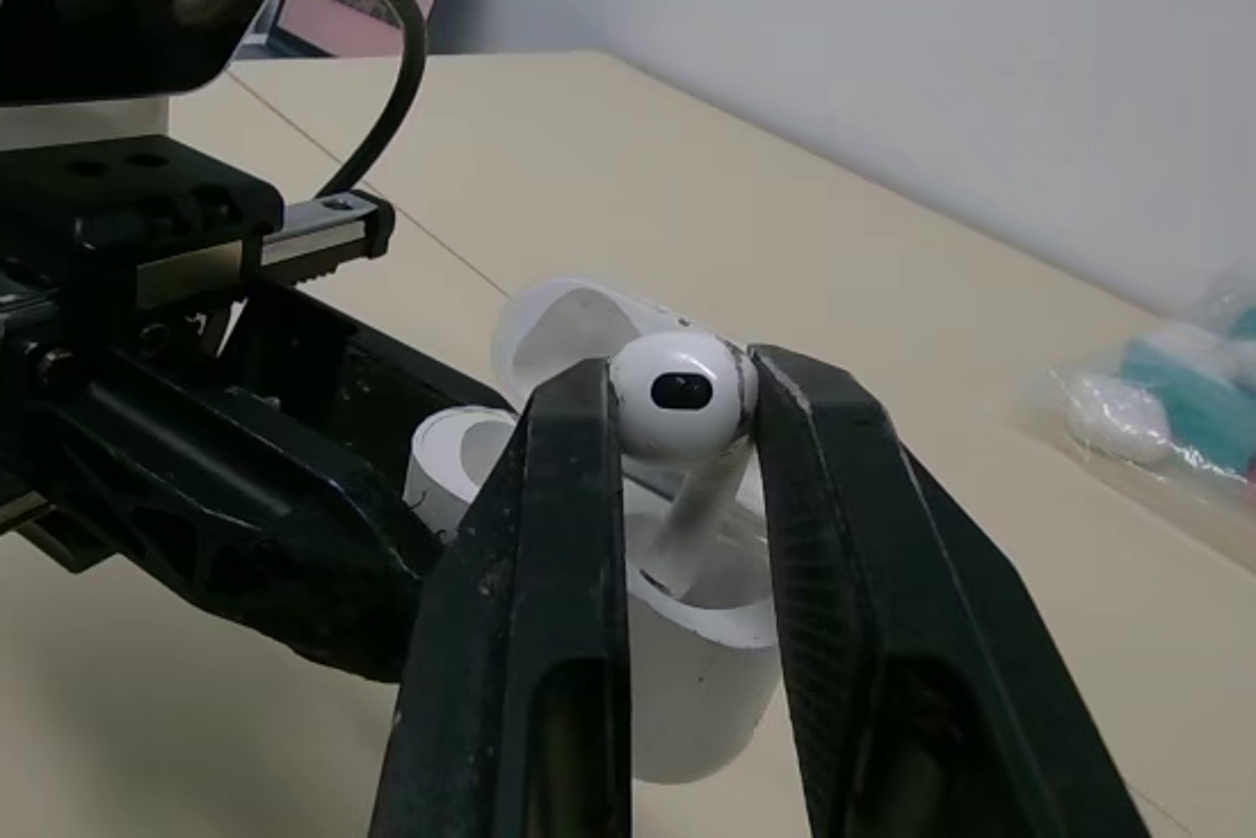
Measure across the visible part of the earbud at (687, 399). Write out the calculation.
Real size ≈ 1.4 cm
Edge pixels: (675, 331), (699, 459)
Size in the image = √((699 - 675)² + (459 - 331)²) = 130 px
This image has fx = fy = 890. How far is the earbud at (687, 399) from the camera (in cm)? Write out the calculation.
Distance = focal length × real size / size in the image = 890 × 1.4 / 130 = 9.6 cm
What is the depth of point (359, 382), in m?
0.142
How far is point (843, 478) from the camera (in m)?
0.070
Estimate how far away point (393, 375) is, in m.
0.139
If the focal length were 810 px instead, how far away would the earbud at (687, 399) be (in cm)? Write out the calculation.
Distance = focal length × real size / size in the image = 810 × 1.4 / 130 = 8.7 cm
